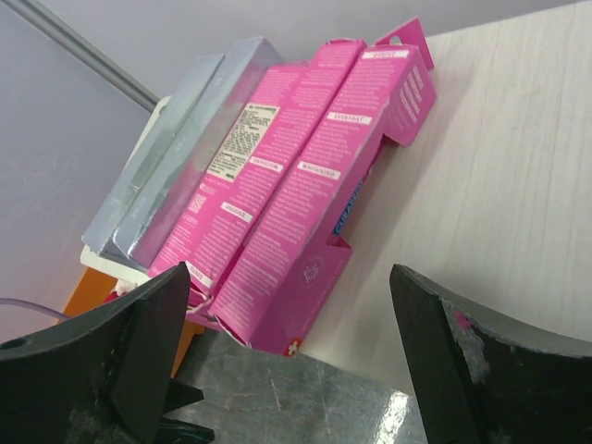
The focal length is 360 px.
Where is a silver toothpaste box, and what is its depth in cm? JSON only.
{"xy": [146, 226], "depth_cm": 21.9}
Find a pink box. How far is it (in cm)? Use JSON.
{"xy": [274, 291], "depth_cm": 15.9}
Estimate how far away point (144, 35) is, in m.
0.54
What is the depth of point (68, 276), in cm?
74.6
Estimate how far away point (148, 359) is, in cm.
10.7
